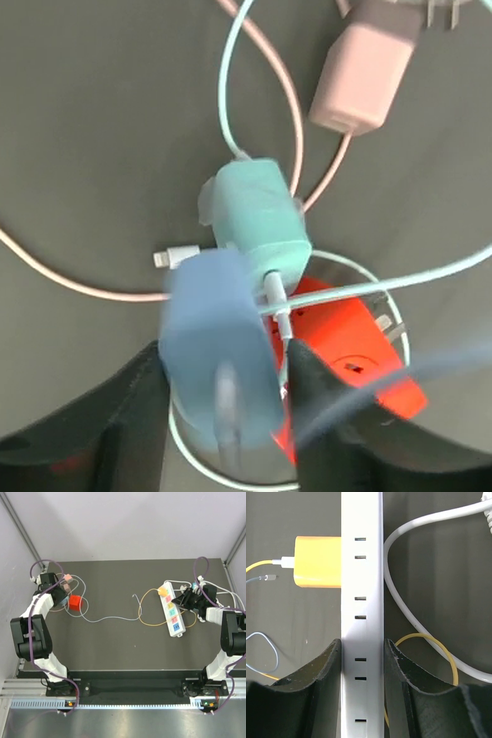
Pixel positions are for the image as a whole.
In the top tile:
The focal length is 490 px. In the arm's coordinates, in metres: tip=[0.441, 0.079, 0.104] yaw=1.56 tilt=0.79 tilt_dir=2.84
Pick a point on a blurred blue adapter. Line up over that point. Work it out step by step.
Blurred blue adapter: pixel (211, 339)
Spot straight below the gripper: (227, 352)
Error right in the picture ≈ -0.011 m
Error up in the picture ≈ 0.011 m
Picture right, in the arm's axes = (cos(yaw), sin(yaw)) = (cos(1.56), sin(1.56)) = (0.011, 1.000)
Picture up, in the arm's axes = (-sin(yaw), cos(yaw)) = (-1.000, 0.011)
Move = error right × picture right + error up × picture up = -0.011 × (0.011, 1.000) + 0.011 × (-1.000, 0.011) = (-0.011, -0.011) m
Goal = tip + move = (0.441, 0.079) + (-0.011, -0.011) = (0.430, 0.068) m
Length of the move = √((-0.011)² + (-0.011)²) = 0.016 m
Already lined up (within 0.02 m)? 0.016 < 0.02, so yes
